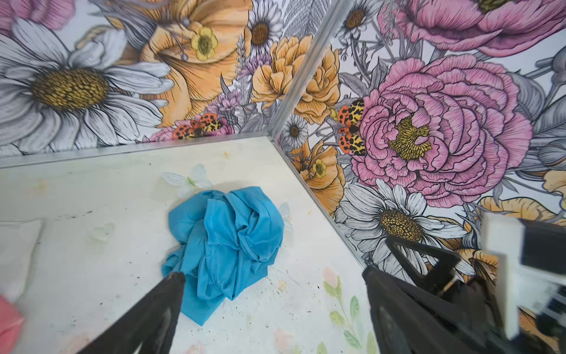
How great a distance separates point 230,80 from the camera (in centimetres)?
54.5

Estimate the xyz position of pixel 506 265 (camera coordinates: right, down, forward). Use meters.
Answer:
(0.192, 0.074, 0.166)

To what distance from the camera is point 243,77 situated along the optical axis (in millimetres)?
561

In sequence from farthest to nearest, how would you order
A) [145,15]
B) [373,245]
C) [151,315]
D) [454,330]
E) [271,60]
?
1. [373,245]
2. [271,60]
3. [145,15]
4. [454,330]
5. [151,315]

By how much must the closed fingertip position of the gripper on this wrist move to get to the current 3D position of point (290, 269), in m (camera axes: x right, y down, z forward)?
(0.034, 0.170, 0.378)

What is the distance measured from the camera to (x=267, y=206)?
0.427 metres

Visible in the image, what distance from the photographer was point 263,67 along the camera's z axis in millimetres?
577

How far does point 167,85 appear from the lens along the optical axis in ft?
1.495

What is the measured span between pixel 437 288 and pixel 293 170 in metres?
0.506

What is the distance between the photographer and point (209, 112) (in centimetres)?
58.3

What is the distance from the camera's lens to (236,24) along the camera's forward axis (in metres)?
0.446

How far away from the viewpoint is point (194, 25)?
400 millimetres

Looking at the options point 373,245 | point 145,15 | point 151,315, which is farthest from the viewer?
point 373,245

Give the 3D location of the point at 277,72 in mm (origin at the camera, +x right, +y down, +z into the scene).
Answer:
(5, -287, 621)

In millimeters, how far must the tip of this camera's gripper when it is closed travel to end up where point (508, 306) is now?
213

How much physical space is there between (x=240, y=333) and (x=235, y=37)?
0.576 metres

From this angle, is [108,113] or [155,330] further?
[108,113]

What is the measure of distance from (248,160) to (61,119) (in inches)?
16.51

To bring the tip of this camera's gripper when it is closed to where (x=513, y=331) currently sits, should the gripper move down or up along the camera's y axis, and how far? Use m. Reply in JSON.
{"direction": "down", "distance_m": 0.071}

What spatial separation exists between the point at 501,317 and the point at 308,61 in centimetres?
65.5

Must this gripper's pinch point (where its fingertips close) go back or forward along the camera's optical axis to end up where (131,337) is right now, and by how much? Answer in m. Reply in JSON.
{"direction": "back", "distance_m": 0.035}

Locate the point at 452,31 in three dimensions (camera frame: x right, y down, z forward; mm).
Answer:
(370, -271, 415)

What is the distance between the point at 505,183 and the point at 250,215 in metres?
0.525

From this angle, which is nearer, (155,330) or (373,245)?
(155,330)

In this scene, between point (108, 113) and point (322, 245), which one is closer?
point (108, 113)

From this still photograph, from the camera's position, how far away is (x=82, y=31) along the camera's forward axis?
12.44 inches

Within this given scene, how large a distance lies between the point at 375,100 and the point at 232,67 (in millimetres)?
394
